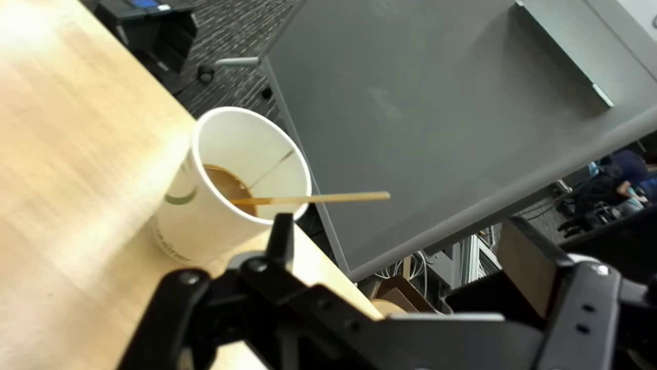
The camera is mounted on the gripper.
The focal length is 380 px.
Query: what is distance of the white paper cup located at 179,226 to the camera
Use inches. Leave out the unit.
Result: 10.2
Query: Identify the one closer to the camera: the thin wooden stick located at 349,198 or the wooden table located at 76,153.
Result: thin wooden stick
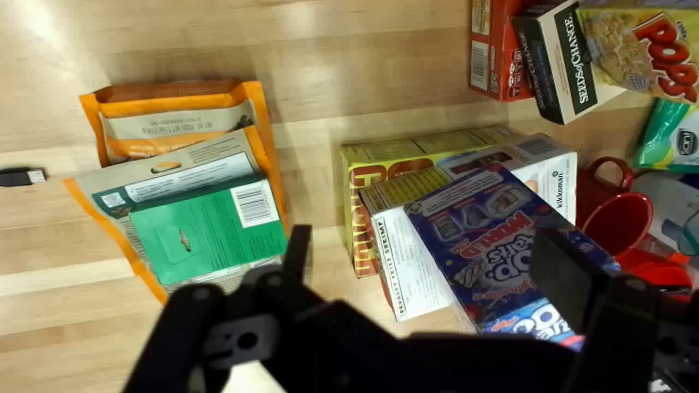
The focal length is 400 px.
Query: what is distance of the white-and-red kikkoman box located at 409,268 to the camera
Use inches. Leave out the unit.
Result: 15.0
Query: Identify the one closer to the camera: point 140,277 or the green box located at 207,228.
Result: green box located at 207,228
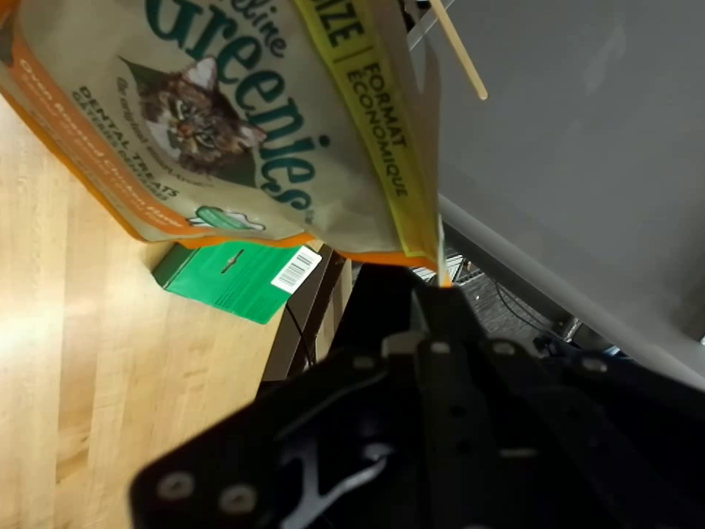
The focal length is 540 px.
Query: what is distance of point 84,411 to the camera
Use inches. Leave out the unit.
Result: 17.0
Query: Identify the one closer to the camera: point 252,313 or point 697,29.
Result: point 252,313
